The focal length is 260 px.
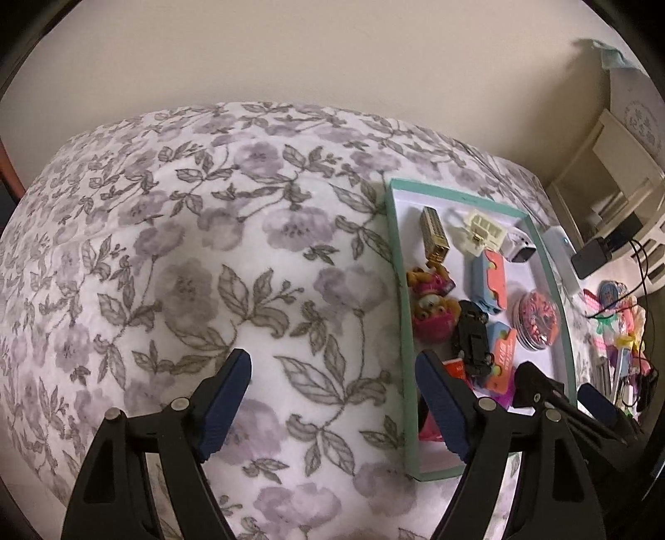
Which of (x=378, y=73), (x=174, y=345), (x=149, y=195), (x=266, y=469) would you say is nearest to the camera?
(x=266, y=469)

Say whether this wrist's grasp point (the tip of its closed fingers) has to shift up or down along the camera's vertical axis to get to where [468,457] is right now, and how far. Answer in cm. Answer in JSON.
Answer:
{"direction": "down", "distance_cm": 1.9}

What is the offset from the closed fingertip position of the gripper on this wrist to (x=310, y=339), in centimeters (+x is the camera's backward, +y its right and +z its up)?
(-7.4, -1.7, -0.9)

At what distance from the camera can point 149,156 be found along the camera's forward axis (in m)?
0.286

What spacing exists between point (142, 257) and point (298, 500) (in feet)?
0.891

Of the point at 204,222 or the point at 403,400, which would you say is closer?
the point at 403,400

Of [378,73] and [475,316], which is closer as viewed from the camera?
[475,316]

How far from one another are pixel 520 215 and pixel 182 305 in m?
0.432

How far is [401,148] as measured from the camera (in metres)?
0.337

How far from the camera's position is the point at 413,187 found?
0.876ft

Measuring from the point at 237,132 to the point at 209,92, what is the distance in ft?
0.577

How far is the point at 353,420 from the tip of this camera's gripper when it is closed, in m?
0.087

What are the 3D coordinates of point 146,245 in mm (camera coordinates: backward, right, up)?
(-222, -200, 44)

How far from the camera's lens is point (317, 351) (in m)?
0.201

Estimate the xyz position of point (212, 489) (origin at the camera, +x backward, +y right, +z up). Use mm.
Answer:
(-137, -94, -162)

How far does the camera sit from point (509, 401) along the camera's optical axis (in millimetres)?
182

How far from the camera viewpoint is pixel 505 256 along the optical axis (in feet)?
0.866

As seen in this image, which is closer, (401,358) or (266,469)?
(266,469)

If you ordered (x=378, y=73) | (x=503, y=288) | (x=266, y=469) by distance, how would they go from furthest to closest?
1. (x=378, y=73)
2. (x=503, y=288)
3. (x=266, y=469)

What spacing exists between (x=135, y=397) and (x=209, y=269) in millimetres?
141

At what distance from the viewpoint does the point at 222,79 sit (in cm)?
33.1

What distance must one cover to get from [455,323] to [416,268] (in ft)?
0.218

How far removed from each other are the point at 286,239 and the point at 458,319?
0.175 meters

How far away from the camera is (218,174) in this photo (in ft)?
0.900

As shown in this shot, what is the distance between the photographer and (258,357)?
19.3 centimetres

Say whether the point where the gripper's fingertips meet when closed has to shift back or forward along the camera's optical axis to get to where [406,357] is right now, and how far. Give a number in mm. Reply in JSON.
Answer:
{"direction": "forward", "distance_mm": 63}

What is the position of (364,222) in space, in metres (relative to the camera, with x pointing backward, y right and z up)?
(-0.263, 0.035, 0.067)
